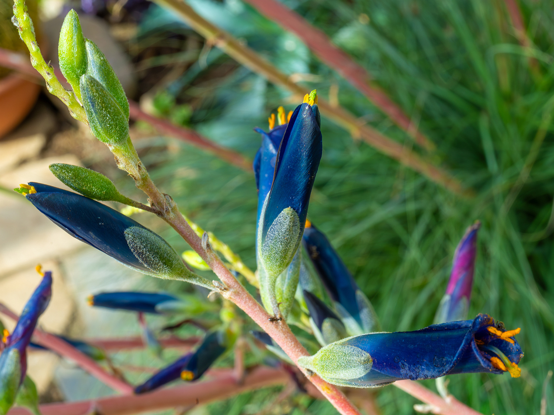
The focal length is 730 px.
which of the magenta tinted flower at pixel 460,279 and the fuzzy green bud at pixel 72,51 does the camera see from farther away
magenta tinted flower

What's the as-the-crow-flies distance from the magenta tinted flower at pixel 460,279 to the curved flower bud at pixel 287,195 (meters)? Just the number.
0.076

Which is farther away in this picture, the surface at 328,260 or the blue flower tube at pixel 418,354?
surface at 328,260

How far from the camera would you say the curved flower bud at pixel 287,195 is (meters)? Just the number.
0.161

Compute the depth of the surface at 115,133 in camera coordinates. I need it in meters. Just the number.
0.146

